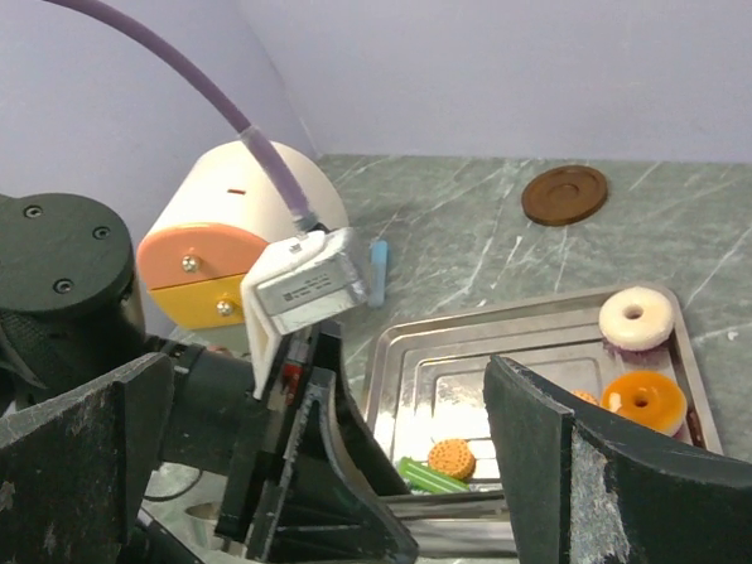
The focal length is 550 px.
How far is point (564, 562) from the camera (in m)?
0.094
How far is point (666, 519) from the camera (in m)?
0.064
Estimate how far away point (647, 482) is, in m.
0.068
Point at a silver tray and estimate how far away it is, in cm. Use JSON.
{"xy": [429, 356], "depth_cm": 66.8}
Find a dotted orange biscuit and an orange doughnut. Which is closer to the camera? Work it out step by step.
Dotted orange biscuit: at (451, 459), depth: about 55.5 cm
Orange doughnut: at (644, 398), depth: about 49.7 cm
Depths: 49.7 < 55.5
Closer: orange doughnut
